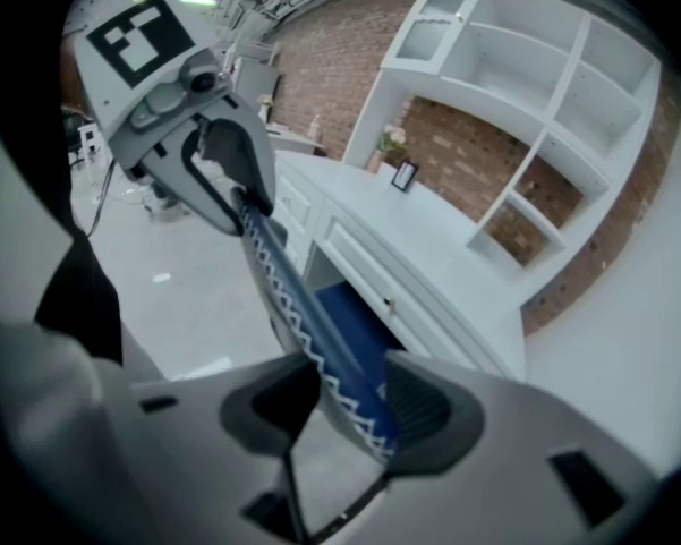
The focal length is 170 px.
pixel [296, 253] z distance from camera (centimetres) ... 64.4
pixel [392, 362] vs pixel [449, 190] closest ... pixel [392, 362]
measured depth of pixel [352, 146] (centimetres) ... 73.7
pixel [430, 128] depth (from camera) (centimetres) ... 65.4
